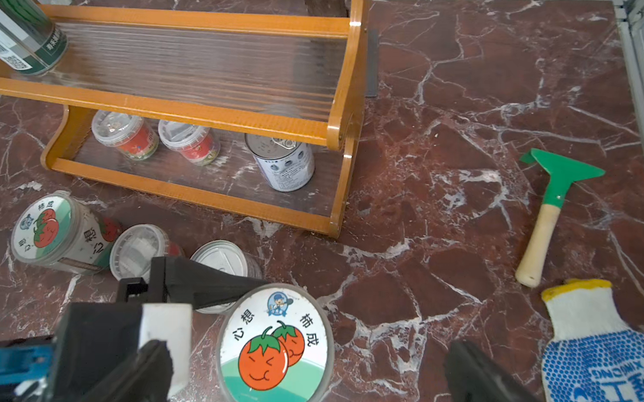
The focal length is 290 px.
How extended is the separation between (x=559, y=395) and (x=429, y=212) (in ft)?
0.68

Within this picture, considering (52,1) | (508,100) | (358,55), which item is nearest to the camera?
(358,55)

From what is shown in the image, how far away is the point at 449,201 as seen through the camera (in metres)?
0.39

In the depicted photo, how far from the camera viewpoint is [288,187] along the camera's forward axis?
391 millimetres

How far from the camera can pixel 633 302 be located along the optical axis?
33.3cm

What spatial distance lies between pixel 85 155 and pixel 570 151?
0.74 meters

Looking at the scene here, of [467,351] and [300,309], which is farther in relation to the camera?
[300,309]

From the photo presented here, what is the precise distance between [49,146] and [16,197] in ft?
0.37

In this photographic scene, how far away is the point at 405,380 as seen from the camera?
12.92 inches

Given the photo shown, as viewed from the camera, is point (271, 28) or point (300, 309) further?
point (271, 28)

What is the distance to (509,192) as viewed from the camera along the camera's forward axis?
0.39 m

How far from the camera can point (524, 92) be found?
43.7 cm

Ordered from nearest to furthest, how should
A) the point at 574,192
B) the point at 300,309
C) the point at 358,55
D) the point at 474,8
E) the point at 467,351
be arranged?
1. the point at 467,351
2. the point at 300,309
3. the point at 358,55
4. the point at 574,192
5. the point at 474,8

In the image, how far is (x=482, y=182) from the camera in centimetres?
39.7

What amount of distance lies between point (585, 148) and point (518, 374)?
0.28 m

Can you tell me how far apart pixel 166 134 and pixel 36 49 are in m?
0.17

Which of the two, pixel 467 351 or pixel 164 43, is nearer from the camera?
pixel 467 351

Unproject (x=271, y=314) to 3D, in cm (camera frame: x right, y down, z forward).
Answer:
(-3.7, 7.7, 21.5)

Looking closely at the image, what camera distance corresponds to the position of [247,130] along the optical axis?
27.3 centimetres

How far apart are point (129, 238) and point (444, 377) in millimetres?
391

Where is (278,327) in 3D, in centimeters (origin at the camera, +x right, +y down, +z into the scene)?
(-3.2, 8.4, 21.2)

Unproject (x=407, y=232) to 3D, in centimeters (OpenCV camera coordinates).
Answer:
(10.8, 3.7, 38.2)

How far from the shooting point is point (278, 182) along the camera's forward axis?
0.38 m
